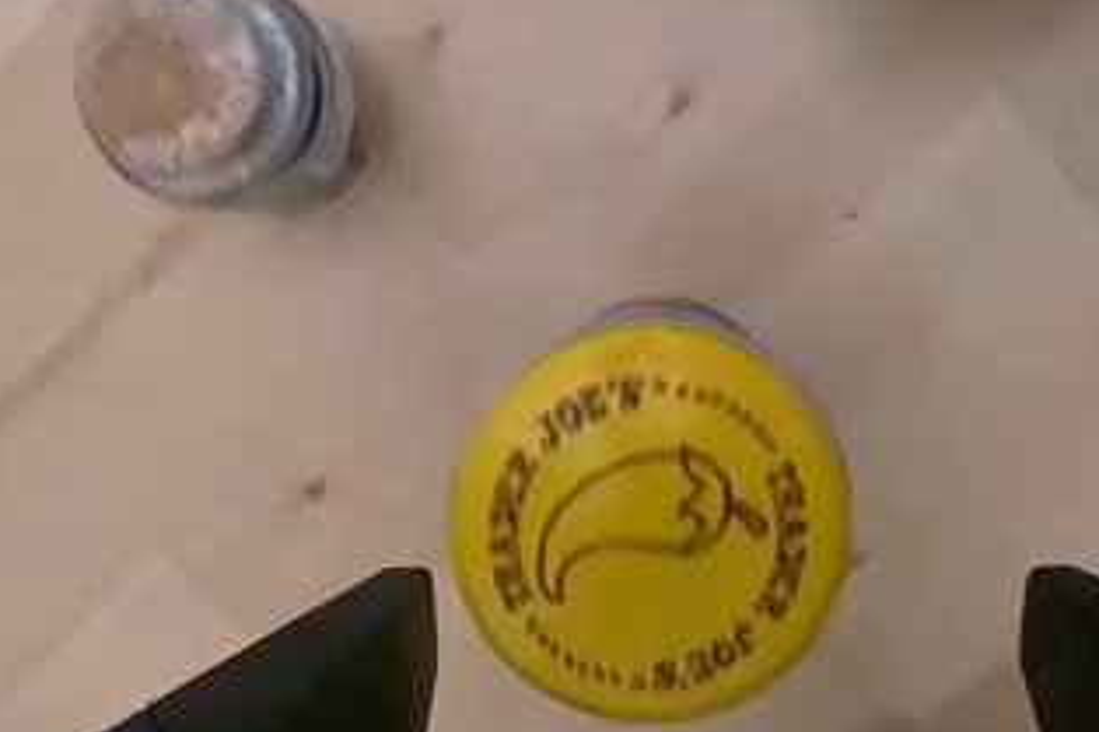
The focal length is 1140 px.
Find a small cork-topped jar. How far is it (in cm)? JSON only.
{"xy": [211, 68], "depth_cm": 17.7}
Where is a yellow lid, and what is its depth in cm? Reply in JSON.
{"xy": [649, 499], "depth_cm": 13.2}
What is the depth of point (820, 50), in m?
0.226
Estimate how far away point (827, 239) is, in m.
0.232
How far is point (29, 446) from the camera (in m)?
0.249
